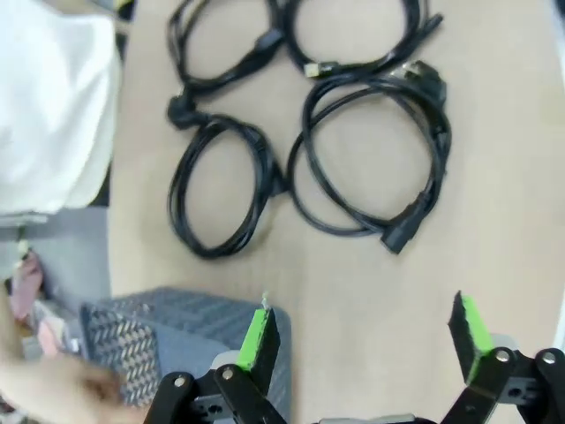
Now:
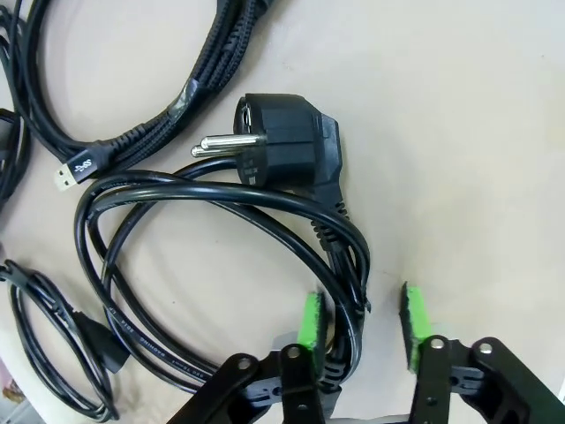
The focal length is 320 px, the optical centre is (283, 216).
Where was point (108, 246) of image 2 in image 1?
[309, 121]
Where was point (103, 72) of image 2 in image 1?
[340, 37]
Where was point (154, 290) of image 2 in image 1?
[330, 151]
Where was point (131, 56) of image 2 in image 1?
[358, 36]
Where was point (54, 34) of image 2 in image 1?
[308, 7]
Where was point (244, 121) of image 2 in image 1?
[415, 74]
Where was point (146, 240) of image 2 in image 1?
[338, 122]
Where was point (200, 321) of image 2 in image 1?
[352, 175]
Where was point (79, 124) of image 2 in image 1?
[316, 56]
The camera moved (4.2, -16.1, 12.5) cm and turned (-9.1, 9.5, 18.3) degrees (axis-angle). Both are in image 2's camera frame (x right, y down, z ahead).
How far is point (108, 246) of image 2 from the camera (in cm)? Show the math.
Same point in image 1: (309, 121)
Lens distortion: too large to triangulate
Estimated depth: about 17.3 cm
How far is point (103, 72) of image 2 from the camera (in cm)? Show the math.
Same point in image 1: (340, 37)
Lens distortion: too large to triangulate
Estimated depth: about 14.5 cm
